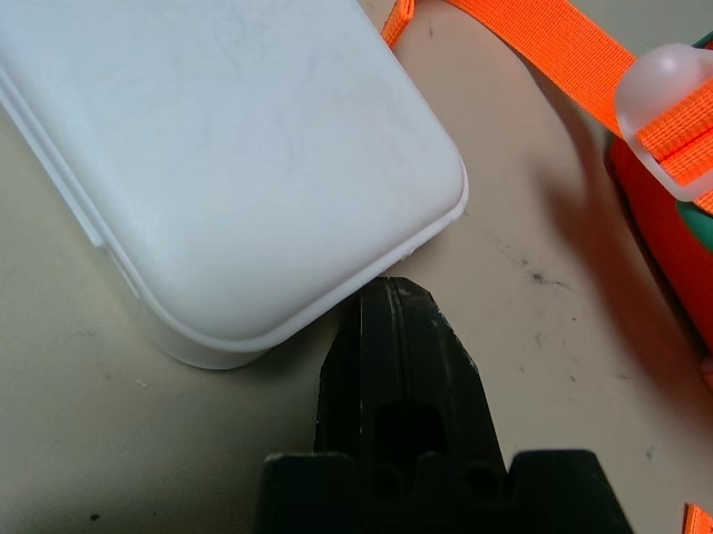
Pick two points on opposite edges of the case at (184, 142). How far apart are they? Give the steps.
Actual size ≈ 9.0 cm
Endpoints: (74, 214), (371, 23)
Size in pixels = sqrt((371 - 74)^2 + (214 - 23)^2) = 353 px
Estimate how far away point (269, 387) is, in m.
0.112
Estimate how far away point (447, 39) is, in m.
0.197
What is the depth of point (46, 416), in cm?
9.1
